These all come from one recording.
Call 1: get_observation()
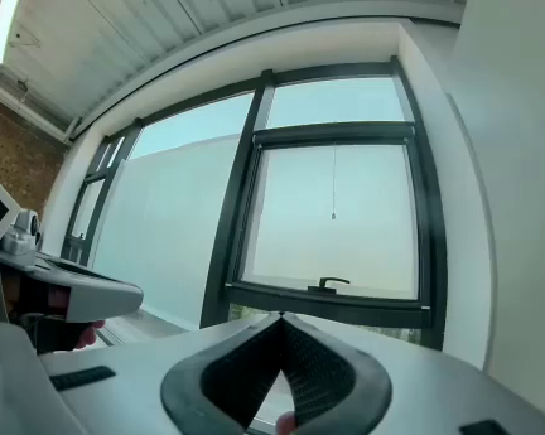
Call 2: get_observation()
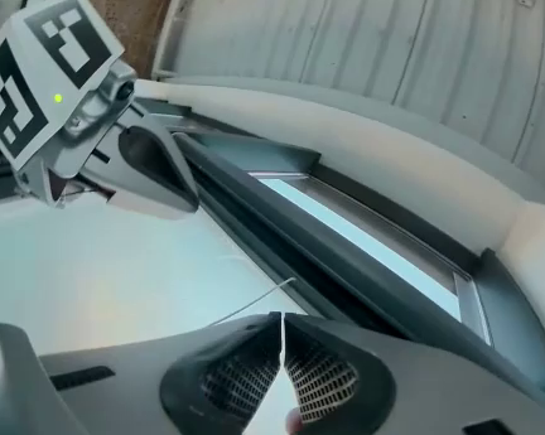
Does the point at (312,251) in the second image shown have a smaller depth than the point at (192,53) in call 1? yes
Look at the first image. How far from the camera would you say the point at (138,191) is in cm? about 143.3 centimetres
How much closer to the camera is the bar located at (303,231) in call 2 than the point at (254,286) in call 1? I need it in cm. 59.0 centimetres
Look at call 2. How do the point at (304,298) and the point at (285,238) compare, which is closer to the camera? the point at (304,298)
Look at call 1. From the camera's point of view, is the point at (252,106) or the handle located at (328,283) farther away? the point at (252,106)
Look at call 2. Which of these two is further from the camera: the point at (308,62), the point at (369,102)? the point at (308,62)
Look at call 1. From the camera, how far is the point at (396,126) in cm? about 76.7 centimetres
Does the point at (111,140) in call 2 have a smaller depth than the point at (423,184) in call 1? yes
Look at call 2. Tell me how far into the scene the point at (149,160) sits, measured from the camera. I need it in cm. about 16.4 centimetres
